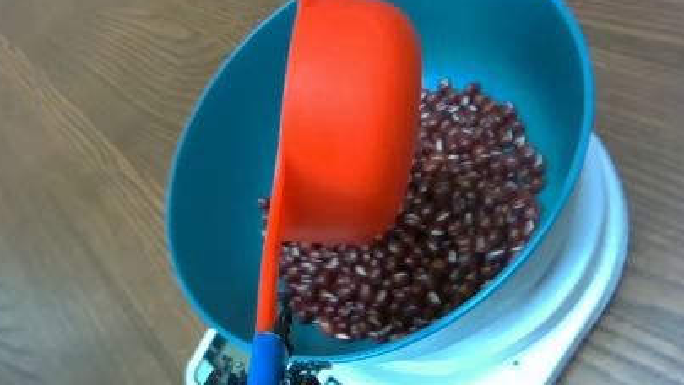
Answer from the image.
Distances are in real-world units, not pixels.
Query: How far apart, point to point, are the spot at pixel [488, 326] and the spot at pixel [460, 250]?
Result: 0.029 meters.
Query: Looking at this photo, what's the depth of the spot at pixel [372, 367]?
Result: 0.240 meters.
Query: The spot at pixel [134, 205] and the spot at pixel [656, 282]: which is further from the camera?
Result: The spot at pixel [134, 205].
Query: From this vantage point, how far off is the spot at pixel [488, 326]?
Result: 0.208 meters.
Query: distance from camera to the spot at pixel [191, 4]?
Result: 0.504 meters.
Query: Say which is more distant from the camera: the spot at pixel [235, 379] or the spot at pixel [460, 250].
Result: The spot at pixel [460, 250].
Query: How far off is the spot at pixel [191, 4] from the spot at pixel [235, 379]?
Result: 0.484 meters.
